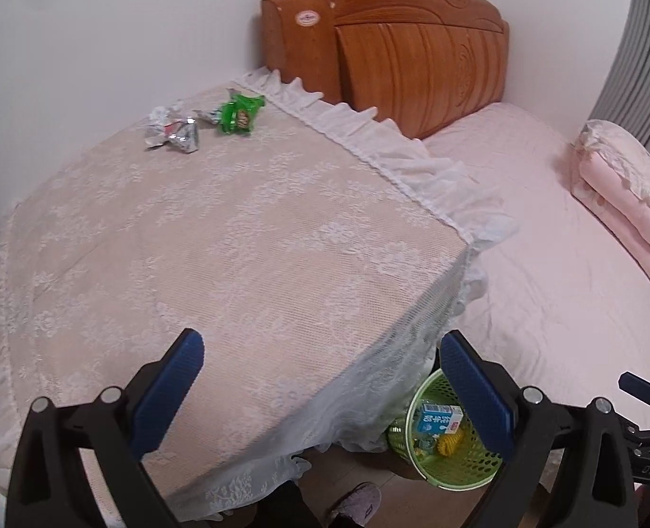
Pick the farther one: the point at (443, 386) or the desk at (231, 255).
The point at (443, 386).
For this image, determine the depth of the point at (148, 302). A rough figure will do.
~10 in.
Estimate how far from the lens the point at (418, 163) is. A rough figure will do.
~14 in.
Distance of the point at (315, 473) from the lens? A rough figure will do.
~32 in.
